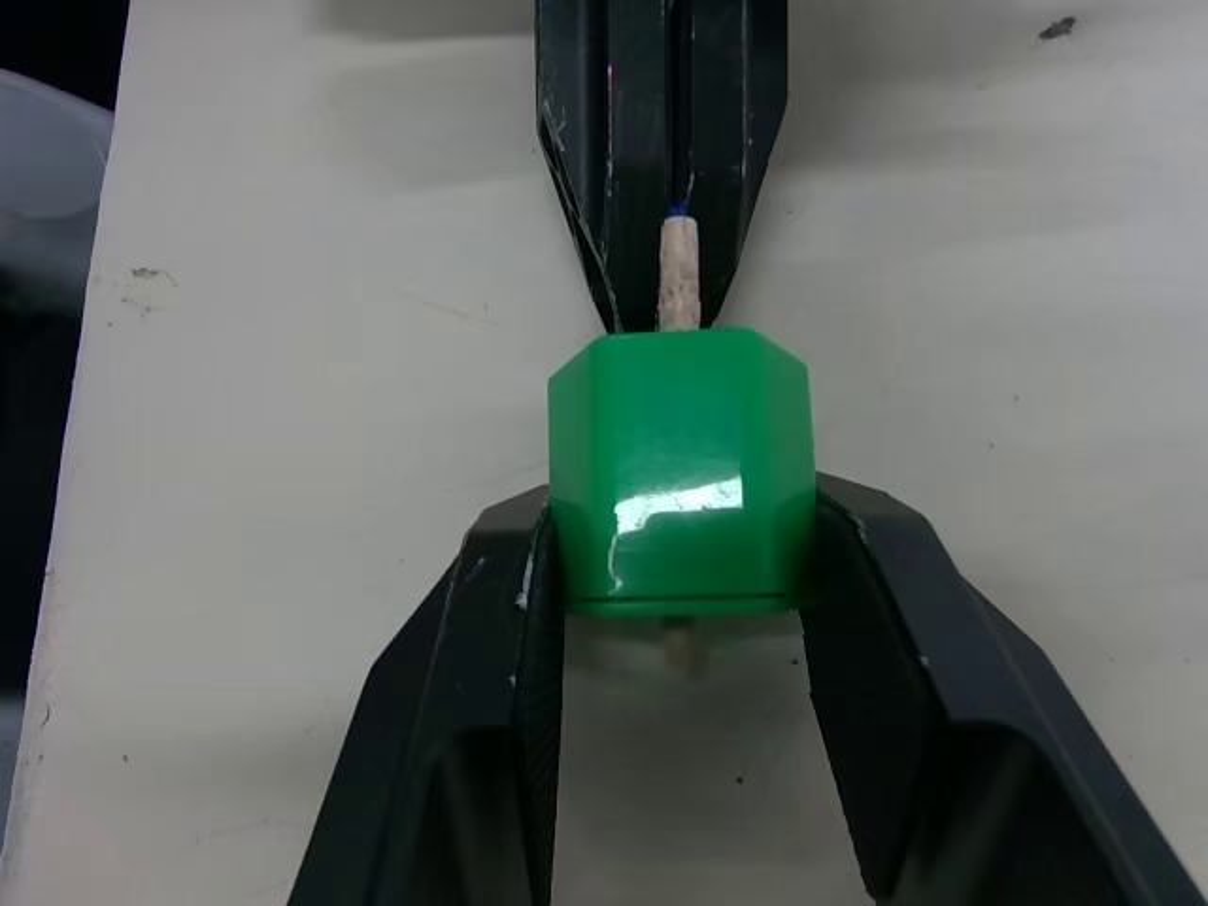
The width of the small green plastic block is 3.1 cm.
